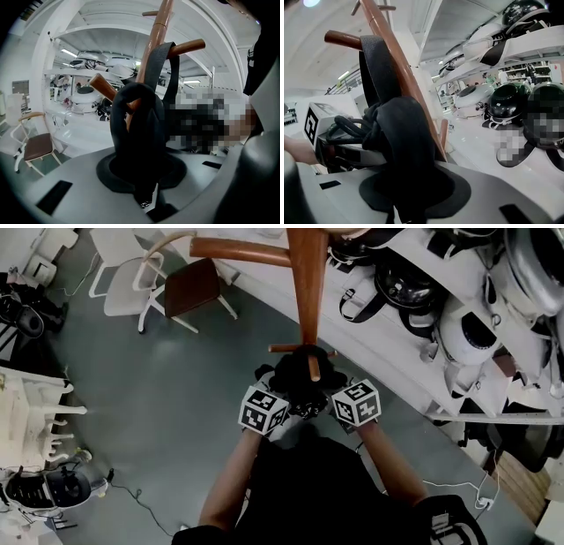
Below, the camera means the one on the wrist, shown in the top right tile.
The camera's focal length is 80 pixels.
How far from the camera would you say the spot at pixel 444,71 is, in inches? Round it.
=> About 24 in from the camera.
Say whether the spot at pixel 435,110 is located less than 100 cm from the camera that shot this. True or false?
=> false
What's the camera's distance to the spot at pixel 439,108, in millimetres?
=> Looks like 1392 mm.
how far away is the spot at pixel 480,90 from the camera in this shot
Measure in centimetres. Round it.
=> Approximately 67 cm.
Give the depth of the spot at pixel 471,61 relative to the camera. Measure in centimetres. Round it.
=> Approximately 31 cm.
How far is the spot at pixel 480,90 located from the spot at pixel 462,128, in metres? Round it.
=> Looks like 0.40 m.
